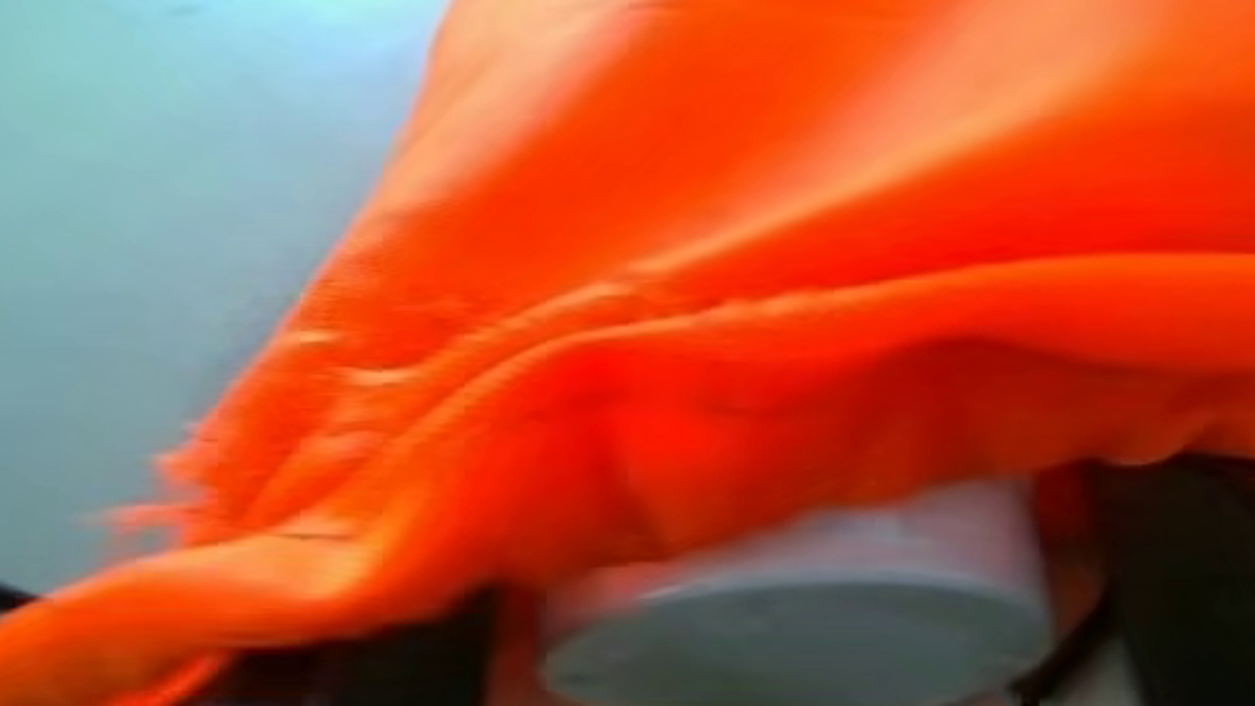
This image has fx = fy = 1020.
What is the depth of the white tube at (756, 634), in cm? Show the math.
True span ≈ 4.2 cm
Edge pixels: (539, 677), (1046, 578)
Span in pixels = √((1046 − 539)² + (677 − 578)²) = 517 px
Depth = focal length × true span / span in pixels = 1020 × 4.2 / 517 = 8.3 cm
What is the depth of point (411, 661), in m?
0.071
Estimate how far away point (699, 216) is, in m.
0.071
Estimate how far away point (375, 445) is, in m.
0.069
